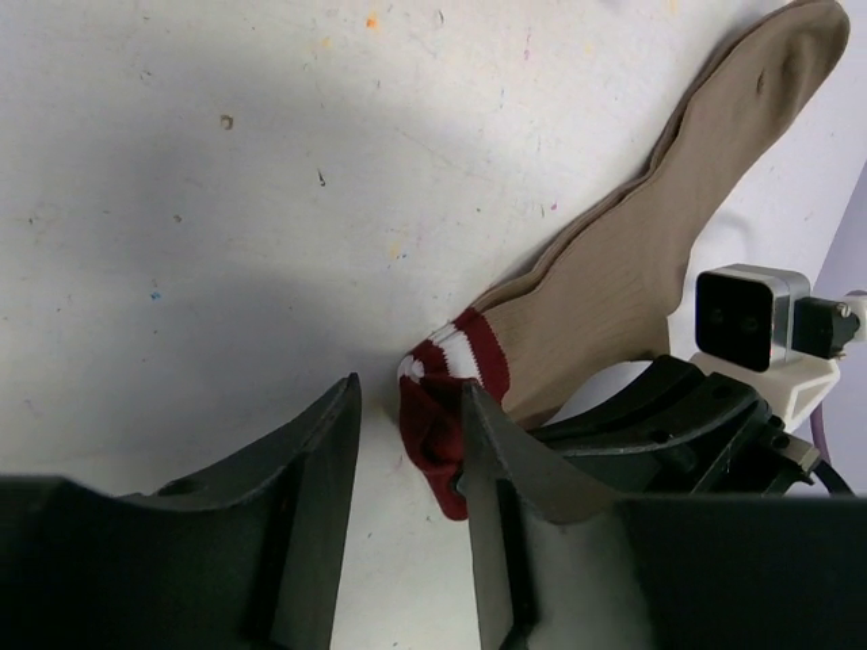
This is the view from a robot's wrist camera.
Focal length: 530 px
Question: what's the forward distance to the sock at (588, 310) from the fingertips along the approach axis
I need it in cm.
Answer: Approx. 7.1 centimeters.

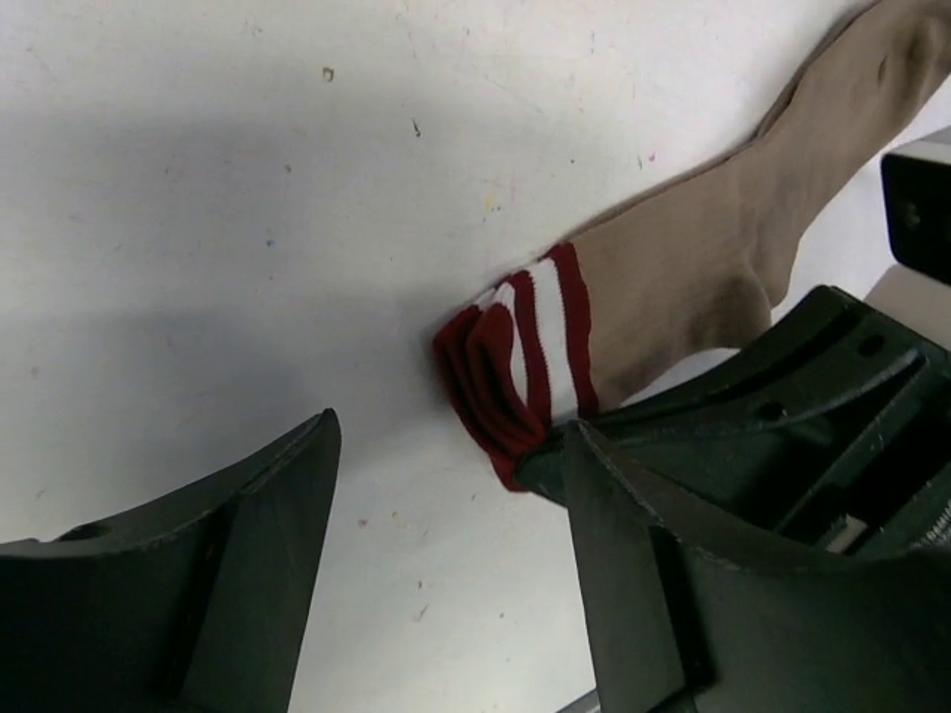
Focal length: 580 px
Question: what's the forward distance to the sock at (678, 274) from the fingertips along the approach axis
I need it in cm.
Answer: Approx. 9.5 centimeters.

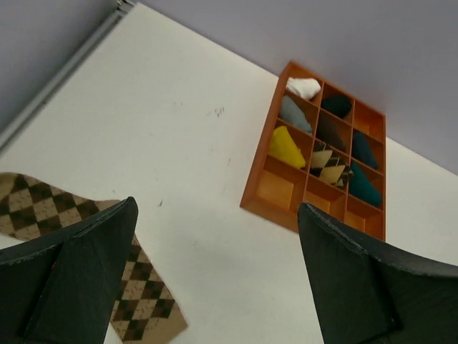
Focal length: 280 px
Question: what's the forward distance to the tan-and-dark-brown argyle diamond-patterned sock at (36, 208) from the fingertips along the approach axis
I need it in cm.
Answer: Approx. 10.9 centimeters.

